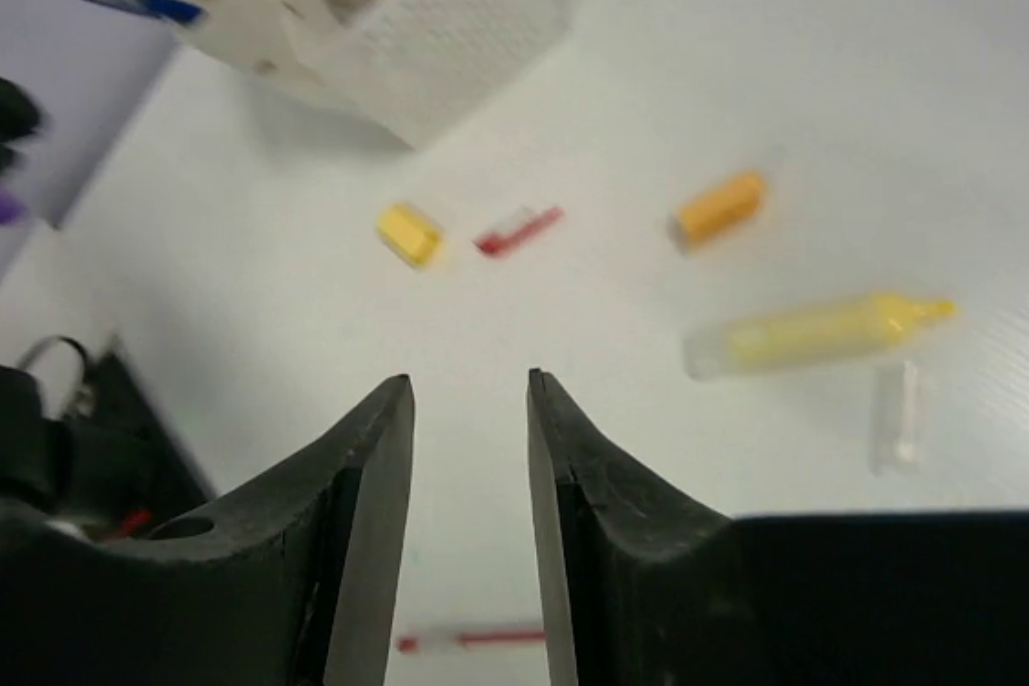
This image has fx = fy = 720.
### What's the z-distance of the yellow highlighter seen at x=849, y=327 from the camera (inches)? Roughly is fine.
12 in

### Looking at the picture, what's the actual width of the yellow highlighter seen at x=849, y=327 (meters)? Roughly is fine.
0.02 m

